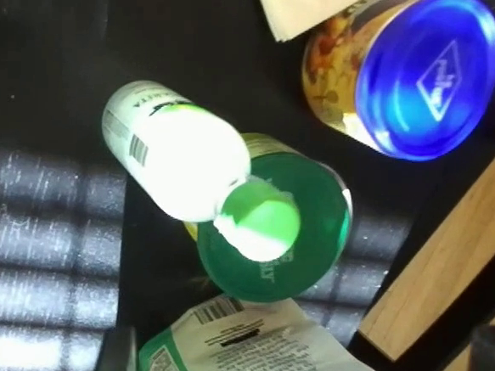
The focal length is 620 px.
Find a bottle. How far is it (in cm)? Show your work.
Location: (178, 147)
Edges: (163, 209), (239, 134)
Size in pixels = sqrt((239 - 163)^2 + (209 - 134)^2) = 107 px
Real size: about 4.5 cm
Distance = focal length * real size / size in pixels = 620 * 4.5 / 107 = 26.1 cm
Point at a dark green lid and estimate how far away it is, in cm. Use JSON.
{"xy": [272, 281], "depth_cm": 35.2}
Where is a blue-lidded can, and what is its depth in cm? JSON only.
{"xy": [401, 64], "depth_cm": 32.0}
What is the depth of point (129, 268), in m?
0.399
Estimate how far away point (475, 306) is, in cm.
80.6
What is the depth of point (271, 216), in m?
0.228
